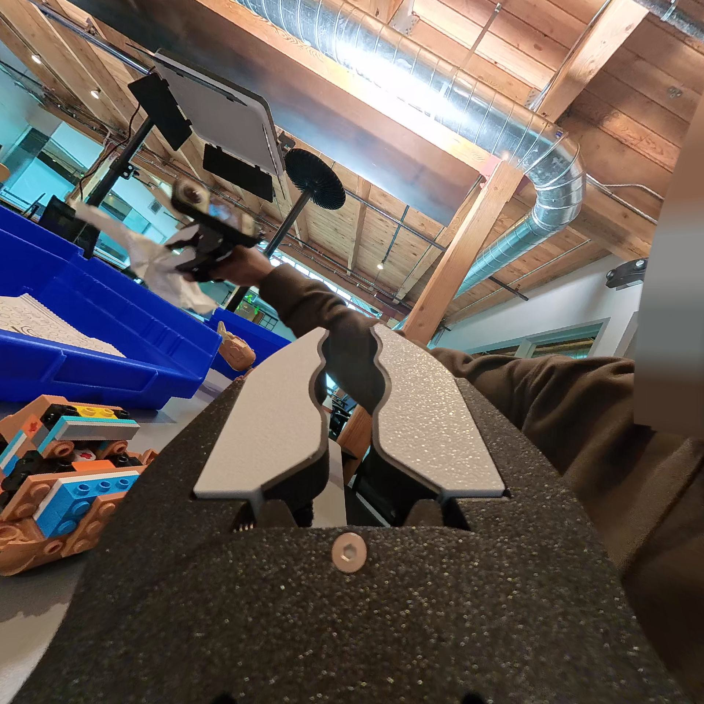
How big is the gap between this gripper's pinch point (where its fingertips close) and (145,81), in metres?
0.898

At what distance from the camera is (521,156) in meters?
1.703

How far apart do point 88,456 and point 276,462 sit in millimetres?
123

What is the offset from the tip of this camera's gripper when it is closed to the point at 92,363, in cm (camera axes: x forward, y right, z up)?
(7.2, -18.9, -1.8)

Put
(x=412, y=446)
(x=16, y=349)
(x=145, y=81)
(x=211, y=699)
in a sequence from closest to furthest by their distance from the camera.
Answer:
(x=211, y=699) < (x=412, y=446) < (x=16, y=349) < (x=145, y=81)

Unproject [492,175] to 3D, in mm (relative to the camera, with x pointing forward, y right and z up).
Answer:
(2029, 969, 1213)

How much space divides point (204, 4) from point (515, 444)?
11.607 feet

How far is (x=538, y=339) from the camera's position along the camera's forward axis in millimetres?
2992

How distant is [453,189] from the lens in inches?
87.36

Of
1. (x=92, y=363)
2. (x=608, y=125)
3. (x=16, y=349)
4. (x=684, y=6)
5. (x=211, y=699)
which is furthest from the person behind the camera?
(x=608, y=125)

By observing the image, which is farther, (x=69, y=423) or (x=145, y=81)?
(x=145, y=81)

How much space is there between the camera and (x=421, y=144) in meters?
2.231

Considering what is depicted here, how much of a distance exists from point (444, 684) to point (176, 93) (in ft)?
3.330

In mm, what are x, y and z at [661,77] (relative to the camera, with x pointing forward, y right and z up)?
(1717, 1798, 1598)

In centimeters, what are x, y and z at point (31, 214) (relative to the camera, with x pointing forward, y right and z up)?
(318.5, -345.4, 148.5)

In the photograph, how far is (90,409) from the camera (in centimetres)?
13.7

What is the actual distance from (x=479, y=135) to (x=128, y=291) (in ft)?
6.785

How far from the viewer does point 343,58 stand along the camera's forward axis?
5.765 feet

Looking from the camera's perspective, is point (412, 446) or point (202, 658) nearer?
point (202, 658)

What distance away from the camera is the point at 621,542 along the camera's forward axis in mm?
217

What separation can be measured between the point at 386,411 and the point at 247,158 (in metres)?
0.947

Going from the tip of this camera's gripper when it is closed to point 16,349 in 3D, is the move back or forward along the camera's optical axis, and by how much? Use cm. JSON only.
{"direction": "forward", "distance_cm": 3.2}

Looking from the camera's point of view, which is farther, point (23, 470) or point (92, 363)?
point (92, 363)

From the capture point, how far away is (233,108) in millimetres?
648

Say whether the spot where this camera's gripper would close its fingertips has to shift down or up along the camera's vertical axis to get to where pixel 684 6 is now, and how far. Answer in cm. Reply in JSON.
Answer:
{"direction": "up", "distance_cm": 169.2}

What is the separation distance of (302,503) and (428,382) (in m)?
0.050

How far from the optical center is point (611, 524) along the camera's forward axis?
0.231m
